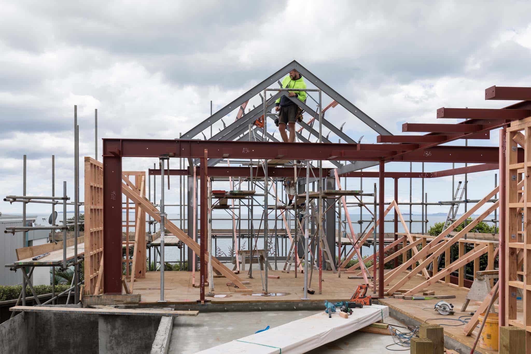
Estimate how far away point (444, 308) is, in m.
8.586
